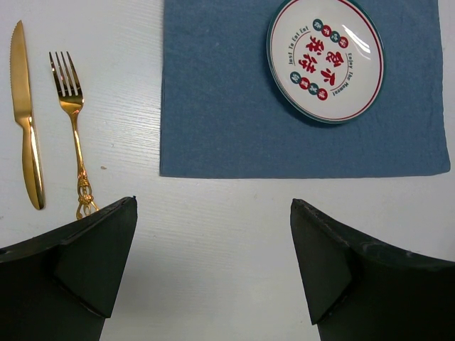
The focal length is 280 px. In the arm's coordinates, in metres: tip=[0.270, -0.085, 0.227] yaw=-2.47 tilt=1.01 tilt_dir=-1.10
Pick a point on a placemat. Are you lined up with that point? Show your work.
Placemat: at (229, 124)
Where the gripper would land if it went straight down: (168, 202)
Gap right in the image ≈ 0.079 m
Gap up in the image ≈ 0.104 m
Image right, in the arm's axes = (cos(yaw), sin(yaw)) = (cos(-2.47), sin(-2.47)) = (-0.783, -0.622)
Image up, in the arm's axes = (-sin(yaw), cos(yaw)) = (0.622, -0.783)
Move = gap right · image right + gap up · image up = 0.079 · (-0.783, -0.622) + 0.104 · (0.622, -0.783) = (0.003, -0.131) m
New position = tip + move = (0.270, -0.085) + (0.003, -0.131) = (0.273, -0.216) m
Distance to move = √(0.003² + (-0.131)²) = 0.131 m
Lined up (within 0.02 m)? 0.131 ≥ 0.02, so no
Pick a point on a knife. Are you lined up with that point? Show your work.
Knife: at (21, 94)
Where the gripper would land if it went straight down: (168, 202)
Gap right in the image ≈ -0.169 m
Gap up in the image ≈ 0.123 m
Image right, in the arm's axes = (cos(yaw), sin(yaw)) = (cos(-2.47), sin(-2.47)) = (-0.783, -0.622)
Image up, in the arm's axes = (-sin(yaw), cos(yaw)) = (0.622, -0.783)
Move = gap right · image right + gap up · image up = -0.169 · (-0.783, -0.622) + 0.123 · (0.622, -0.783) = (0.209, 0.009) m
New position = tip + move = (0.270, -0.085) + (0.209, 0.009) = (0.479, -0.076) m
Distance to move = √(0.209² + 0.009²) = 0.209 m
Lined up (within 0.02 m)? 0.209 ≥ 0.02, so no
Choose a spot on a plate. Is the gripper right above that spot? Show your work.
Plate: at (325, 51)
Where the gripper would land if it went straight down: (168, 202)
Gap right in the image ≈ 0.229 m
Gap up in the image ≈ 0.228 m
Image right, in the arm's axes = (cos(yaw), sin(yaw)) = (cos(-2.47), sin(-2.47)) = (-0.783, -0.622)
Image up, in the arm's axes = (-sin(yaw), cos(yaw)) = (0.622, -0.783)
Move = gap right · image right + gap up · image up = 0.229 · (-0.783, -0.622) + 0.228 · (0.622, -0.783) = (-0.037, -0.321) m
New position = tip + move = (0.270, -0.085) + (-0.037, -0.321) = (0.233, -0.406) m
Distance to move = √((-0.037)² + (-0.321)²) = 0.323 m
Lined up (within 0.02 m)? 0.323 ≥ 0.02, so no
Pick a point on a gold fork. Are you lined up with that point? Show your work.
Gold fork: at (70, 94)
Where the gripper would land if it went straight down: (168, 202)
Gap right in the image ≈ -0.119 m
Gap up in the image ≈ 0.128 m
Image right, in the arm's axes = (cos(yaw), sin(yaw)) = (cos(-2.47), sin(-2.47)) = (-0.783, -0.622)
Image up, in the arm's axes = (-sin(yaw), cos(yaw)) = (0.622, -0.783)
Move = gap right · image right + gap up · image up = -0.119 · (-0.783, -0.622) + 0.128 · (0.622, -0.783) = (0.173, -0.026) m
New position = tip + move = (0.270, -0.085) + (0.173, -0.026) = (0.443, -0.111) m
Distance to move = √(0.173² + (-0.026)²) = 0.175 m
Lined up (within 0.02 m)? 0.175 ≥ 0.02, so no
